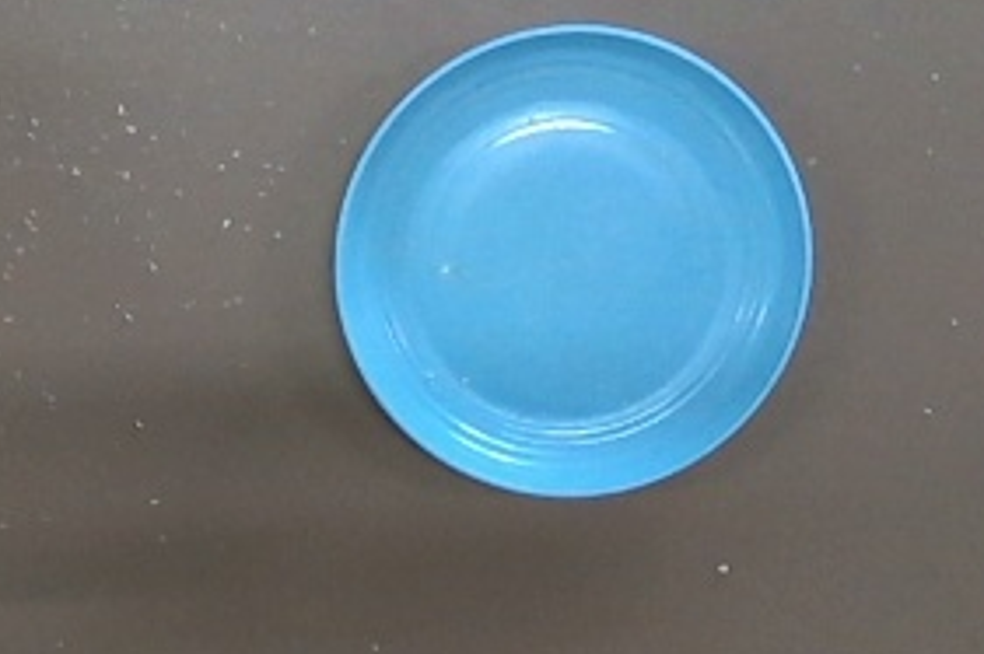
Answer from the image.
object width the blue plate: 19.7 cm
